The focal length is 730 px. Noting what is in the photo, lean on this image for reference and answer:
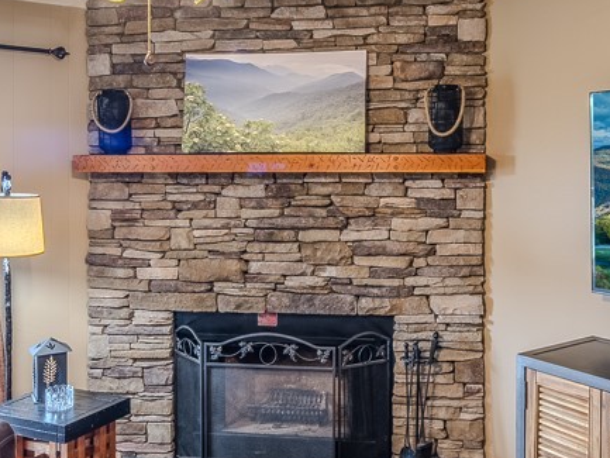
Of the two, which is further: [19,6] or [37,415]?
[19,6]

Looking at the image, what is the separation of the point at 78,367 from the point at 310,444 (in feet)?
4.52

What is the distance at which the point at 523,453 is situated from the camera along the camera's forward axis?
2724 mm

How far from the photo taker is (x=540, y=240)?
3383 millimetres

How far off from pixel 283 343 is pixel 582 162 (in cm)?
172

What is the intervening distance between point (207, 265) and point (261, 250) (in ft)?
0.99

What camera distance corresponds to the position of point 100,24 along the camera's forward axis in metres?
3.98

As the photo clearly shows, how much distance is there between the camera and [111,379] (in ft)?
13.2

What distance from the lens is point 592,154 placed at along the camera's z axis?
3022 millimetres

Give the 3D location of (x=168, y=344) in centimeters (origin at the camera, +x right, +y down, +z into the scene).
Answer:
(-73, 62, 396)

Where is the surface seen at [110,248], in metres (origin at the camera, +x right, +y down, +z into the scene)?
(-1.05, 0.11, 4.02)

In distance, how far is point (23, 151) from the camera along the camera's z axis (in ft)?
12.9

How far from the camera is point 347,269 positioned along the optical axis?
3745 millimetres

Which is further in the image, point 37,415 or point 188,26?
point 188,26

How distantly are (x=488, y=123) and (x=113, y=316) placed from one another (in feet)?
7.33

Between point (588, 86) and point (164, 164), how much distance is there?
82.5 inches

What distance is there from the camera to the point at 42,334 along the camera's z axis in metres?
4.01

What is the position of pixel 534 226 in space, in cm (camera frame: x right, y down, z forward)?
(110, -1, 341)

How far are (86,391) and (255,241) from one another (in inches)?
45.8

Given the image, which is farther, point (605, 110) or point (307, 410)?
point (307, 410)

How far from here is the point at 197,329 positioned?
12.9 ft
